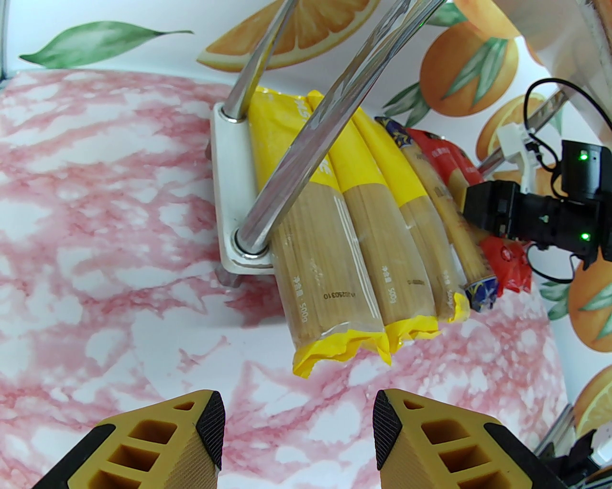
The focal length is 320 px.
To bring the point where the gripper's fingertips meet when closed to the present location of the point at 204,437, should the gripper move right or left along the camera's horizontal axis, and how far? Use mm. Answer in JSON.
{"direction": "left", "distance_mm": 19}

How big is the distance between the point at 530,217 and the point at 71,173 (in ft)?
1.66

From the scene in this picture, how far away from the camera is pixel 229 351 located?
10.32 inches

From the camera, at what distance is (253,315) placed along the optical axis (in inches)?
11.41

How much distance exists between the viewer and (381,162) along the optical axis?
0.34 meters

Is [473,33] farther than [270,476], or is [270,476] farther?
[473,33]

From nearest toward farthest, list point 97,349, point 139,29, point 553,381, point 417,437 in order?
point 417,437, point 97,349, point 139,29, point 553,381

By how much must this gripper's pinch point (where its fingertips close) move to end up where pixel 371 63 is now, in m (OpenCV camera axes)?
(0.035, -0.119, 0.020)

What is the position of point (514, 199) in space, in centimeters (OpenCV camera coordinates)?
(24.2, -5.3, 29.4)

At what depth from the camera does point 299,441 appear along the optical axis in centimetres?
24.3

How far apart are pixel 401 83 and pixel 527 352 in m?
0.58

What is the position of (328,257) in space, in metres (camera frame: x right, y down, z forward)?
(0.022, 0.008, 0.230)

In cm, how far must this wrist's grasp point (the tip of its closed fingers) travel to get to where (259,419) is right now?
18.1

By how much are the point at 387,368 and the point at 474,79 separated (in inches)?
23.98

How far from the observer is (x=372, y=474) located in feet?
0.81

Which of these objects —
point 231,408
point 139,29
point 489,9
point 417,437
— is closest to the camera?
point 417,437

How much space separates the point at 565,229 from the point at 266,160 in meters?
0.32

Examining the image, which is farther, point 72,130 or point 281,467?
point 72,130

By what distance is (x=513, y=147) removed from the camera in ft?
1.01

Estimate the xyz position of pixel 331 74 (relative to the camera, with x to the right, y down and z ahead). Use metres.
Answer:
(0.061, -0.305, 0.512)

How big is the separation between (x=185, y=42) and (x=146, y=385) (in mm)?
468

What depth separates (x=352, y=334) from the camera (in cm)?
20.4

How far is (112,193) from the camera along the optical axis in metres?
0.28

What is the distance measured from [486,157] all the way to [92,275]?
919mm

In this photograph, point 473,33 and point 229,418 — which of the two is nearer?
point 229,418

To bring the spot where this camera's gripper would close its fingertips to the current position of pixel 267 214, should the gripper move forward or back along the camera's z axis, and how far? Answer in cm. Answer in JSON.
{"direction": "forward", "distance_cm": 10.7}

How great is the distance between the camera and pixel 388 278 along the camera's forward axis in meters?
0.25
